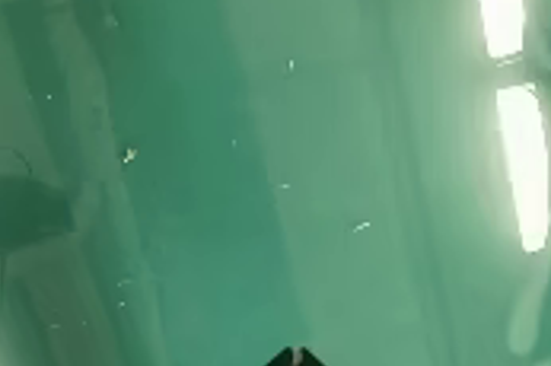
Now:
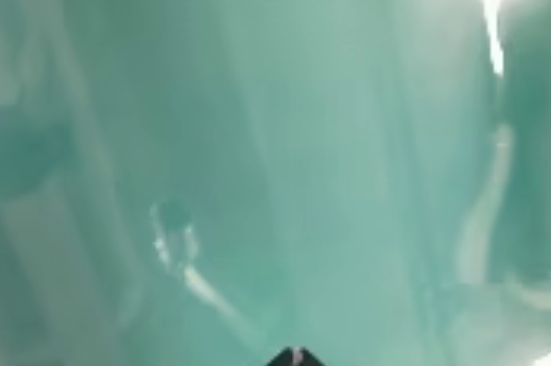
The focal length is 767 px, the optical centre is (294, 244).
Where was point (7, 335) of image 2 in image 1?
out of view
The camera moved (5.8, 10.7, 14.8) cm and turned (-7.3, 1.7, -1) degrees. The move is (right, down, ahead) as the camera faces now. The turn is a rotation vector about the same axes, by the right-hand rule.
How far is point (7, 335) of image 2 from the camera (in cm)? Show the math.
Match in image 1: out of view, so can't triangulate
Estimated depth ≈ 30.9 cm
